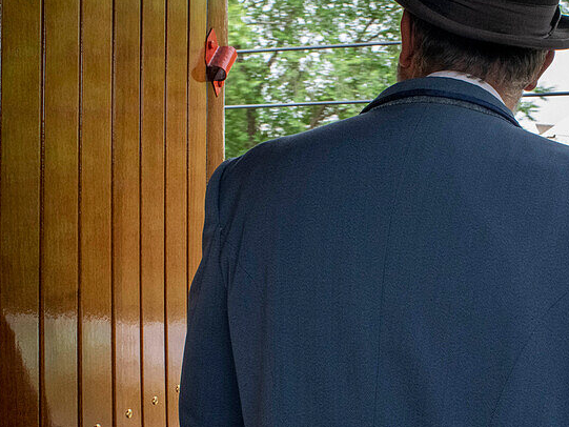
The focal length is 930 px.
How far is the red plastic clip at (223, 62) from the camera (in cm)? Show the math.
Edge pixels: (211, 28), (216, 95)
Real size ≈ 13.8 cm
Apparent size = √((216 - 211)² + (95 - 28)²) = 67 px
Depth = focal length × real size / apparent size = 930 × 13.8 / 67 = 191.6 cm
